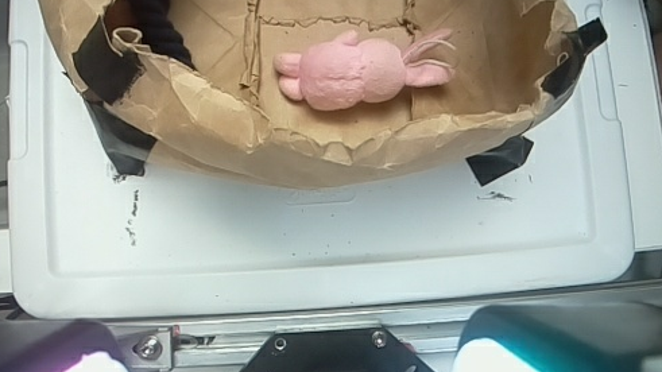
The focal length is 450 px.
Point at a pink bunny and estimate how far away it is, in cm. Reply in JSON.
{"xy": [341, 73], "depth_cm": 26.3}
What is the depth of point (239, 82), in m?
0.294
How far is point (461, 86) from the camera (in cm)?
29.3
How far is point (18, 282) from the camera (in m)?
0.292
